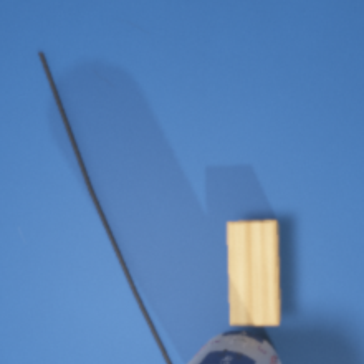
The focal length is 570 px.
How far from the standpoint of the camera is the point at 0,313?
36.1cm

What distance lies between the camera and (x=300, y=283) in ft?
1.064

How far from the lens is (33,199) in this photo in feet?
1.194

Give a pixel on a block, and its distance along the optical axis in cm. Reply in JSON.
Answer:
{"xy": [254, 271], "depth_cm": 30.1}

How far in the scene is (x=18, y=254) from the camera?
14.28 inches

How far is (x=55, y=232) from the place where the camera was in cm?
35.9
